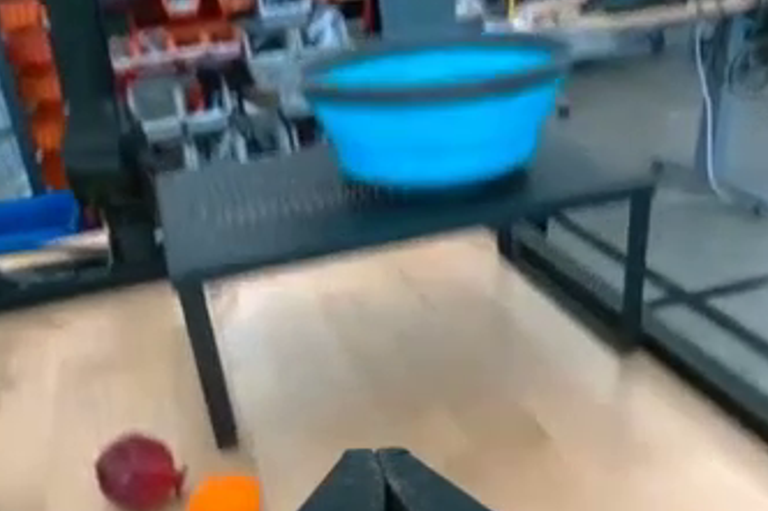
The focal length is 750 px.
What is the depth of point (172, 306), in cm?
72.4
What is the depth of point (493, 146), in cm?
48.0
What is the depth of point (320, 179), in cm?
56.6
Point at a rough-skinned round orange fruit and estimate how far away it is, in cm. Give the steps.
Location: (227, 495)
Endpoints: (188, 509), (260, 509)
Size in pixels = 260 − 188 = 72 px
True size ≈ 4.2 cm
Depth = focal length × true size / size in pixels = 750 × 4.2 / 72 = 43.8 cm
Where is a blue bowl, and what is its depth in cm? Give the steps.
Location: (431, 107)
Endpoints: (323, 125), (554, 103)
Size in pixels = √((554 − 323)² + (125 − 103)²) = 232 px
True size ≈ 15.0 cm
Depth = focal length × true size / size in pixels = 750 × 15.0 / 232 = 48.5 cm
